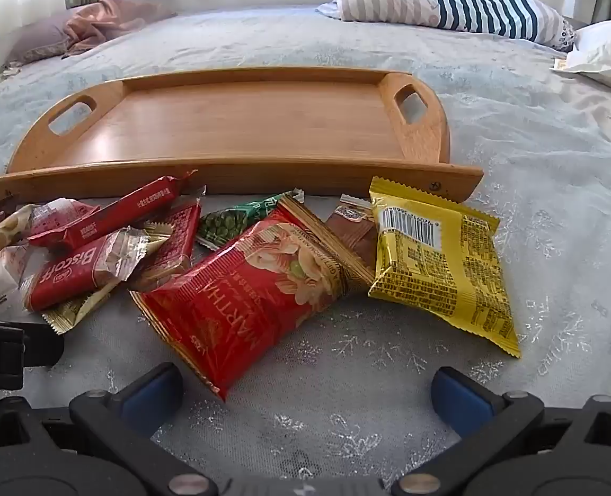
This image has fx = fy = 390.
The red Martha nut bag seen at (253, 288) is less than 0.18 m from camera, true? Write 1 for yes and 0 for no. 1
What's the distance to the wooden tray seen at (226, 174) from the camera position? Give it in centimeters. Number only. 24.0
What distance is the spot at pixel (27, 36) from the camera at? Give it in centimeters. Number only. 102.6
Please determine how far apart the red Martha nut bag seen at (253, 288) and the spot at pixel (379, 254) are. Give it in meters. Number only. 0.058
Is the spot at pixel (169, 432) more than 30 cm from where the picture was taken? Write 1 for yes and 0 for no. 0
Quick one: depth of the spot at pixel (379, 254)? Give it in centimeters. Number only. 16.9
